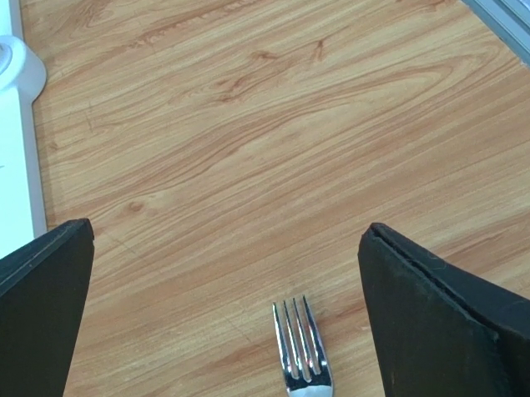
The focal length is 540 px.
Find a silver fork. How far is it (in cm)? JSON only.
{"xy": [308, 378], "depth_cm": 26.7}
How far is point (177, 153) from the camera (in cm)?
35.2
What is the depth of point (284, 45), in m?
0.383
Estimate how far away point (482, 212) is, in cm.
29.5
